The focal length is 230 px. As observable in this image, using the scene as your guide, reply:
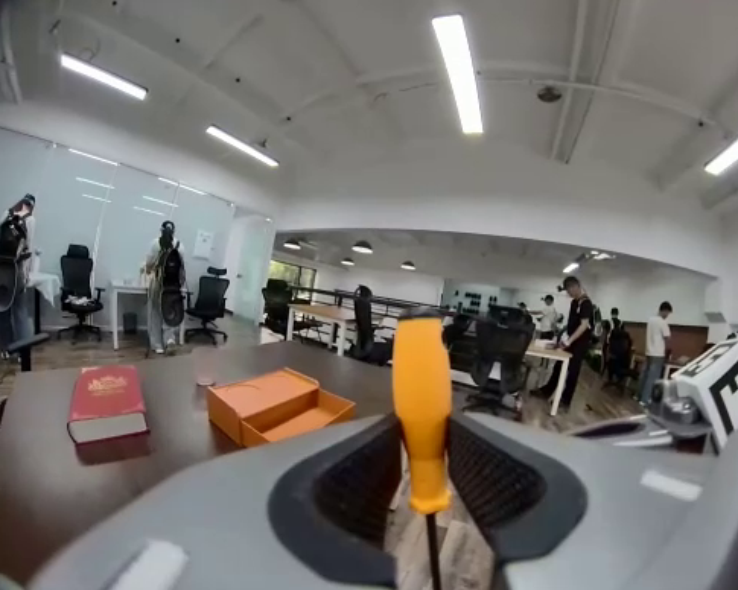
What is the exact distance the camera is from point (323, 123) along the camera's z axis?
10.856ft

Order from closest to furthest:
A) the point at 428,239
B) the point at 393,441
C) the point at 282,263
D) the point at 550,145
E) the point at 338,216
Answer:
the point at 393,441 → the point at 550,145 → the point at 338,216 → the point at 428,239 → the point at 282,263

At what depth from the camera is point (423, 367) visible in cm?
9.2

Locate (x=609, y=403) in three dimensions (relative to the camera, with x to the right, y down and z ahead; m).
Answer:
(3.200, 1.504, 1.860)

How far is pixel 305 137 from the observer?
12.273ft

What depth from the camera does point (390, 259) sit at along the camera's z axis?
4905mm

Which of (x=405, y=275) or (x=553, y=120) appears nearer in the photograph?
(x=553, y=120)

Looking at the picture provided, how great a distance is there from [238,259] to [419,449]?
218.11 inches

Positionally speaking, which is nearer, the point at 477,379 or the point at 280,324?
the point at 477,379

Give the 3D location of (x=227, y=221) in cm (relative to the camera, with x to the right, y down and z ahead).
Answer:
(-263.3, -134.8, 396.1)

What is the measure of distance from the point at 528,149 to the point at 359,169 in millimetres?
2758

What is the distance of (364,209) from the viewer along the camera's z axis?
12.220ft

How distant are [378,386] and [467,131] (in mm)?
2415

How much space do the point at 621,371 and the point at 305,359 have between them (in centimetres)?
496.4

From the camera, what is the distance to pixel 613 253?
1.835 m

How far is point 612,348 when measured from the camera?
2558 millimetres

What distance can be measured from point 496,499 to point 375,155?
4.420m

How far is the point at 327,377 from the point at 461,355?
2444 mm

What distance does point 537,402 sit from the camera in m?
2.132

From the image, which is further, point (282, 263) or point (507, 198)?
point (282, 263)

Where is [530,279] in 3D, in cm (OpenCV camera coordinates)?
(300.2, -33.3, 362.4)

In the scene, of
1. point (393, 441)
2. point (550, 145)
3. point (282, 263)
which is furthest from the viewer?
point (282, 263)

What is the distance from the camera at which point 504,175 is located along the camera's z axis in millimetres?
2589
